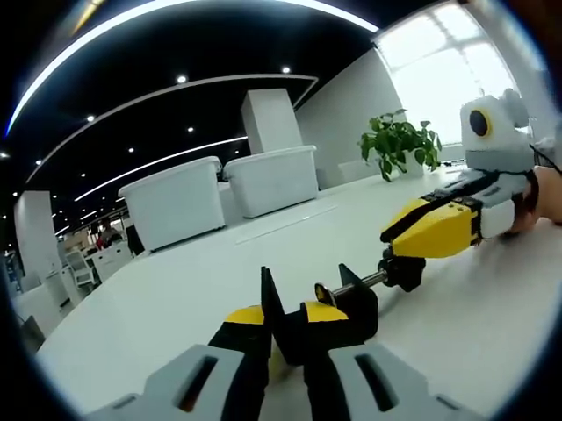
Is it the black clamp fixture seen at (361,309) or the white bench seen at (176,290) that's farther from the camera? The white bench.
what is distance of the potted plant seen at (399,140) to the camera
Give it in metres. Approx. 0.639 metres.
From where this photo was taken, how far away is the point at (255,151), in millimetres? Approx. 3028 millimetres.
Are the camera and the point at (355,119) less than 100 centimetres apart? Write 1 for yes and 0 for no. 0
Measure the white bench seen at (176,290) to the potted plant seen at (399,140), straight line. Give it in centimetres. Approx. 88.3 centimetres.
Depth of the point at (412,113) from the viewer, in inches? Approx. 70.8 inches.
